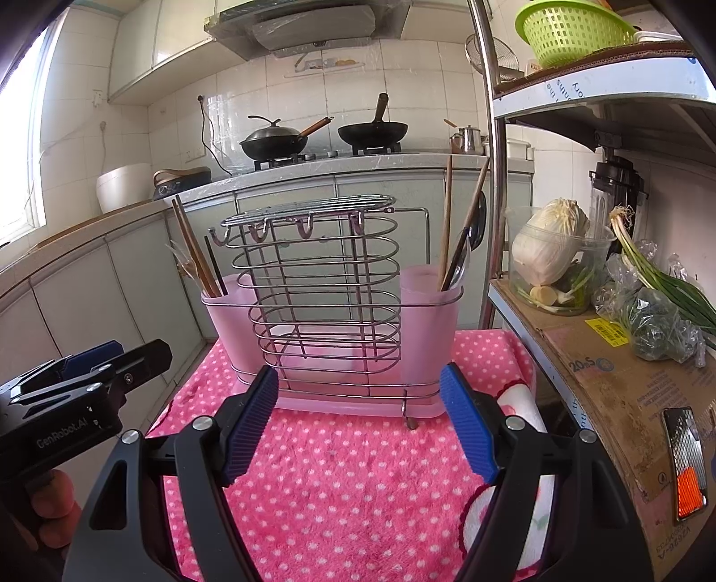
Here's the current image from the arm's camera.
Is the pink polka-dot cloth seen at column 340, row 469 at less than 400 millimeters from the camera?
Yep.
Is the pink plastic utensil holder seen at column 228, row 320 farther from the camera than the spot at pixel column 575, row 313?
Nope.
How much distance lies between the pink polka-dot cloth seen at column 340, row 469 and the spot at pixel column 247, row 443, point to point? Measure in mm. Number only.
213
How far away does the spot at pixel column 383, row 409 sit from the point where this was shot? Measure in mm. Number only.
278
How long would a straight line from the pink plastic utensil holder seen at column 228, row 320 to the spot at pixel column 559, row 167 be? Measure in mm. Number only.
1029
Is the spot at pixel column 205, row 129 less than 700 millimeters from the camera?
Nope.
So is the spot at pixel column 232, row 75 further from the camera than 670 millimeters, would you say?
Yep.
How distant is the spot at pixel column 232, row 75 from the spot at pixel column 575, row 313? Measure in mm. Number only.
1912
